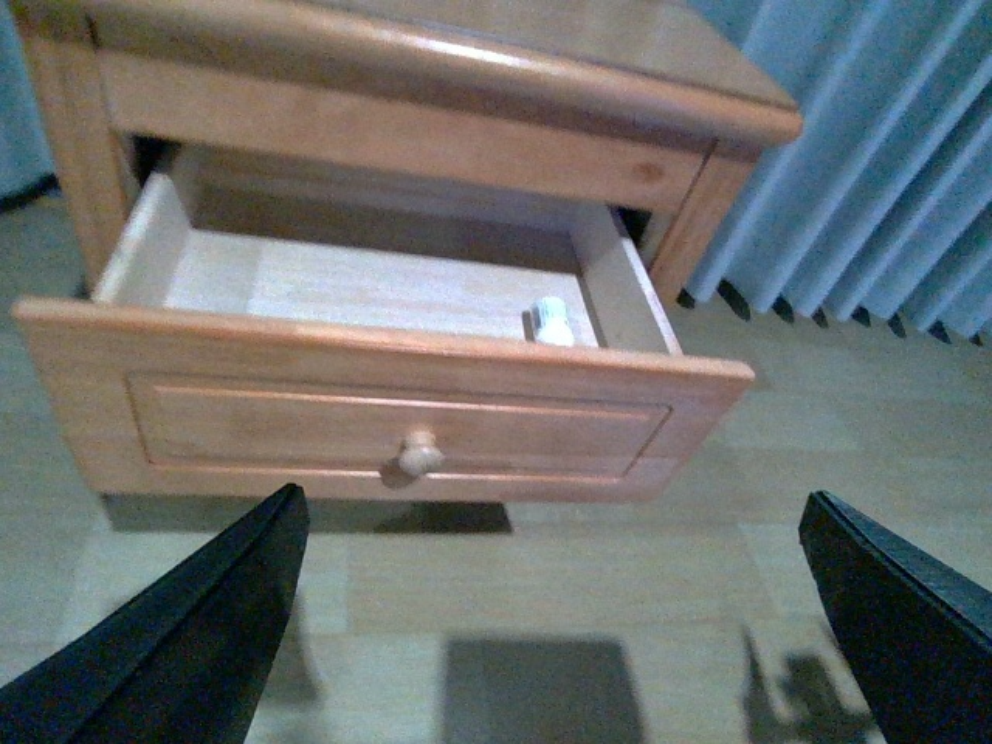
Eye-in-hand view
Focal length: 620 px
[request] Which is closer to the end-of-arm tool, the medicine bottle at (x=554, y=324) or the drawer at (x=312, y=427)? Answer in a sentence.
[reply] It's the drawer that's closer.
[request] Distance from the end of the fingers to the nightstand at (x=467, y=70), please. Tell me briefly.
[reply] 31.1 cm away.
